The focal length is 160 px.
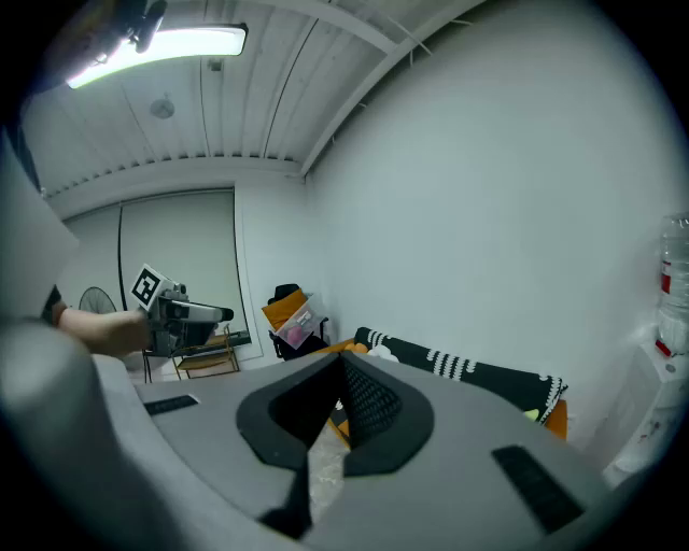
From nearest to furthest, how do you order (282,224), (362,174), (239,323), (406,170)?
(406,170), (362,174), (239,323), (282,224)

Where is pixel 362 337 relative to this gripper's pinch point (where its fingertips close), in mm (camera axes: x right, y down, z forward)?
(179, 582, 1384)

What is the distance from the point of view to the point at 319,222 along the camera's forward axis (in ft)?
7.124

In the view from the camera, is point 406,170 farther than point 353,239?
No

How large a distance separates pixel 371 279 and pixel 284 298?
1093mm

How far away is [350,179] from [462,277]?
137.2 centimetres

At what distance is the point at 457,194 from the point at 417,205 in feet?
0.896

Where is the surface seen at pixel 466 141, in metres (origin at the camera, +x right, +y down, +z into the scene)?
(0.692, -0.738, 0.632)

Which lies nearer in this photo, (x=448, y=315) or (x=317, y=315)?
(x=448, y=315)

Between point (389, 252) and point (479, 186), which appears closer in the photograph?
point (479, 186)

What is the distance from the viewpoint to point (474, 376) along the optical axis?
65.5cm

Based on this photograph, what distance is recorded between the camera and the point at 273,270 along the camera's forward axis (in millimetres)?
1997

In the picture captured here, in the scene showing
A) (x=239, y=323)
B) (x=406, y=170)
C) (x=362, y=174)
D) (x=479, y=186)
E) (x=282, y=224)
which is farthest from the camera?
(x=282, y=224)

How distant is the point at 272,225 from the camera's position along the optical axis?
80.25 inches

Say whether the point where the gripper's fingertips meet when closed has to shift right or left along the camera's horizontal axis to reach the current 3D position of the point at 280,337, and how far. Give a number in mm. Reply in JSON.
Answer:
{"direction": "left", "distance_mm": 644}

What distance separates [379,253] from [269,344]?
1747 mm

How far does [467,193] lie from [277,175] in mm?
2401

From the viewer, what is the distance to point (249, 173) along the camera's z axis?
1.845 meters

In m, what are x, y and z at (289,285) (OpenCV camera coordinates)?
(-0.722, 0.183, 2.042)

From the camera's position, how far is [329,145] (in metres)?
1.791

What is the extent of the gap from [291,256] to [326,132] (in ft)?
5.185

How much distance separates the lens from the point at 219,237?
1.736 metres

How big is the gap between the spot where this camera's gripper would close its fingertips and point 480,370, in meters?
1.049

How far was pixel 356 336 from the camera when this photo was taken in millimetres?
1564

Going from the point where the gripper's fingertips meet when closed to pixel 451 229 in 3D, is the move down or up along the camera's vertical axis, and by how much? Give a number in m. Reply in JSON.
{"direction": "up", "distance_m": 0.297}

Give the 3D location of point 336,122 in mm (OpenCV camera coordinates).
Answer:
(-82, -1542, 1312)

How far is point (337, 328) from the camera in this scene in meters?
2.024
